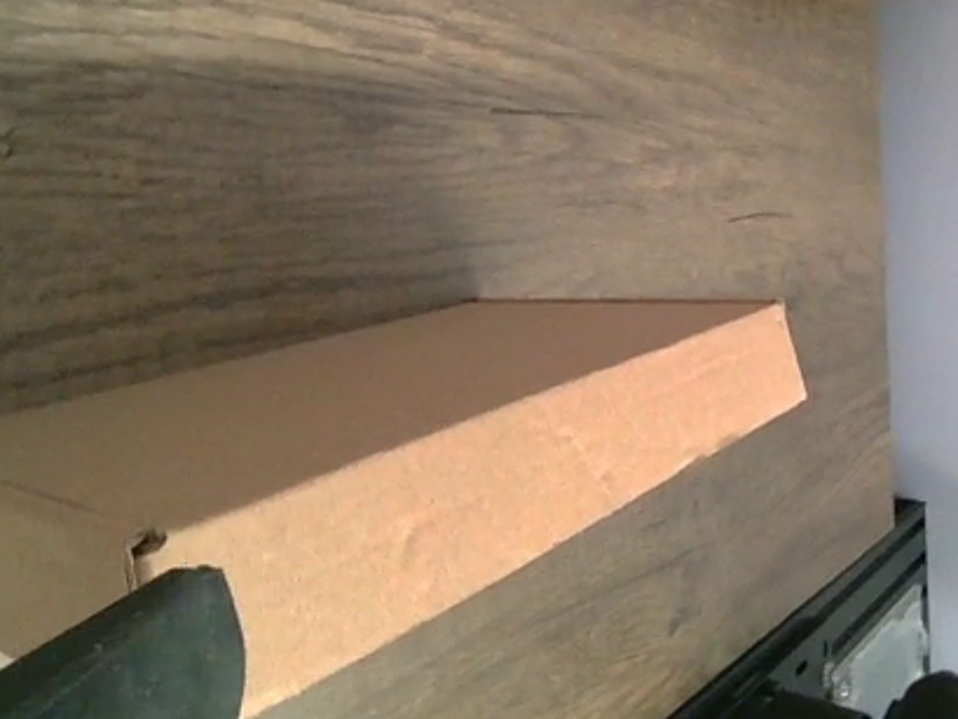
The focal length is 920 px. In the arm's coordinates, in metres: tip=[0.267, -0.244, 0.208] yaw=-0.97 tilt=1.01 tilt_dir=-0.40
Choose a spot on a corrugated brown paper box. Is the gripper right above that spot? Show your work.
Corrugated brown paper box: at (368, 474)
Where the gripper would land: (244, 529)
Offset right in the picture ≈ 0.023 m
Offset up in the picture ≈ 0.005 m
Picture right, in the arm's axes = (cos(yaw), sin(yaw)) = (cos(-0.97), sin(-0.97)) = (0.565, -0.825)
Picture up, in the arm's axes = (-sin(yaw), cos(yaw)) = (0.825, 0.565)
Move = offset right × picture right + offset up × picture up = 0.023 × (0.565, -0.825) + 0.005 × (0.825, 0.565) = (0.017, -0.016) m
Goal = tip + move = (0.267, -0.244) + (0.017, -0.016) = (0.284, -0.260) m
Distance to move = √(0.017² + (-0.016)²) = 0.023 m
Lined up (within 0.02 m)? 0.023 ≥ 0.02, so no
